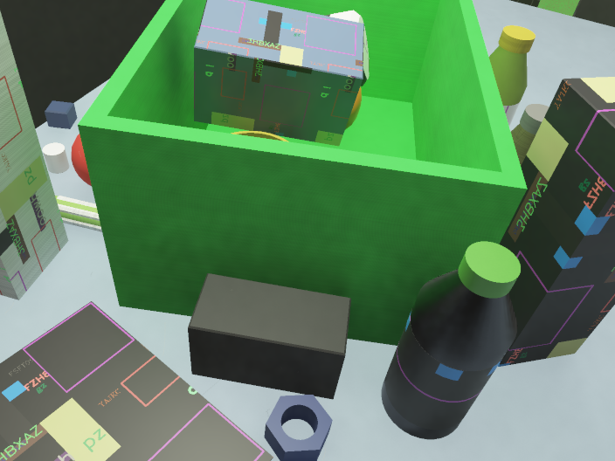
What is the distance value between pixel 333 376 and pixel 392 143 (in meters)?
0.332

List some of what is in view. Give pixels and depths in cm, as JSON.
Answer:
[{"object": "nut", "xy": [305, 413], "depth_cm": 37.3}, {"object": "box", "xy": [583, 213], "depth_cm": 32.5}, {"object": "block", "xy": [269, 335], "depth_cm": 35.6}]

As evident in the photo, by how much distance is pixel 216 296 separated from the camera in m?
0.374

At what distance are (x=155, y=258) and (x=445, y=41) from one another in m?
0.356

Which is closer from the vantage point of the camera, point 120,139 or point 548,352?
point 120,139

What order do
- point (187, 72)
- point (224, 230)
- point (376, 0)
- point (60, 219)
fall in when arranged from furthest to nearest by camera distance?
point (376, 0)
point (187, 72)
point (60, 219)
point (224, 230)

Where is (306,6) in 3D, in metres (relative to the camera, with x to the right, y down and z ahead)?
(-0.002, -0.253, 0.624)

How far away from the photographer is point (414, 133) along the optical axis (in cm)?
64.4

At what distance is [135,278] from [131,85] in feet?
0.460

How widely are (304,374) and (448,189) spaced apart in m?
0.159

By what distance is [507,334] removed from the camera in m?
0.310

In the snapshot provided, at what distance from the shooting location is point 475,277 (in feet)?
0.949

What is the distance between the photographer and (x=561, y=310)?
386 millimetres

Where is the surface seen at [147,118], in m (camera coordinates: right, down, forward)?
(-0.116, -0.081, 0.398)

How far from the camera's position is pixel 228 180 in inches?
13.06

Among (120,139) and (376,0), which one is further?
(376,0)

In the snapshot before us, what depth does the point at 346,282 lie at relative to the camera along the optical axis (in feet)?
1.267

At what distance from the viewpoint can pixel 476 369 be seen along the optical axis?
31.6 centimetres
